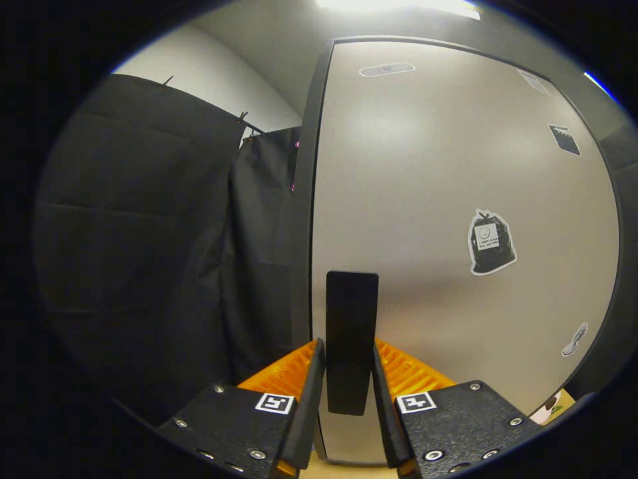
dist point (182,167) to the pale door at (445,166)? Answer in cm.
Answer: 68.7 cm.
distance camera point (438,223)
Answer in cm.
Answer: 12.6 cm.
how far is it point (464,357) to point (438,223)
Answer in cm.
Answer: 12.3 cm.
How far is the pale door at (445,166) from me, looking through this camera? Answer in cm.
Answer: 12.6 cm.
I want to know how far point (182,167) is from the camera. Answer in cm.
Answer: 52.9 cm.
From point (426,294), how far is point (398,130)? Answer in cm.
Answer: 14.0 cm.
